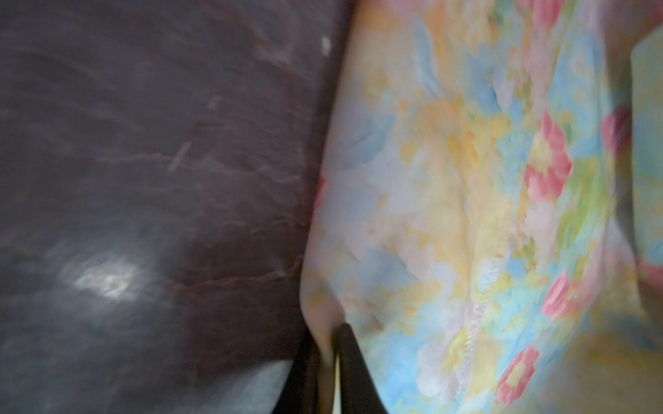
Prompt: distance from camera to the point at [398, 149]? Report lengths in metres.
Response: 0.088 metres

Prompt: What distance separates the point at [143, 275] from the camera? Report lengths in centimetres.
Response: 7.0 centimetres

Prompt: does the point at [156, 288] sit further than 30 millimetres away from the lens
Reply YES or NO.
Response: YES

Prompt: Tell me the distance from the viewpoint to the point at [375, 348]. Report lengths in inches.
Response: 3.8 inches

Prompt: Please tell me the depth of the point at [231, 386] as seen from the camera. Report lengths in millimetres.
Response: 88 millimetres

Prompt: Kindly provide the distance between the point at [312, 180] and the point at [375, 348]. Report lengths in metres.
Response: 0.069 metres

